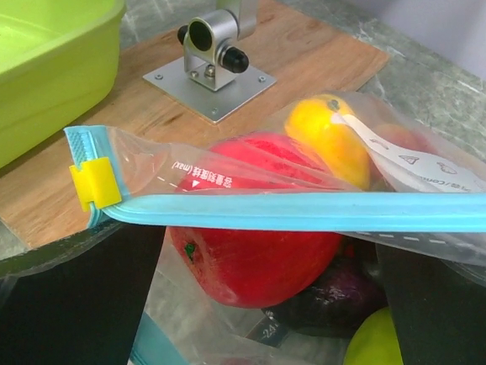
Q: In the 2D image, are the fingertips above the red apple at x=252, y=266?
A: Yes
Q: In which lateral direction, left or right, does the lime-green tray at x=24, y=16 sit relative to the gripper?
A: Left
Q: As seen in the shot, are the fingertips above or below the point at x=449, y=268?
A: Above
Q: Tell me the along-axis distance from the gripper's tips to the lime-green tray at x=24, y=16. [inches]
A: Around 11.0 inches
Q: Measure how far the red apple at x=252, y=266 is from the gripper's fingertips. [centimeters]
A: Around 2.4 centimeters
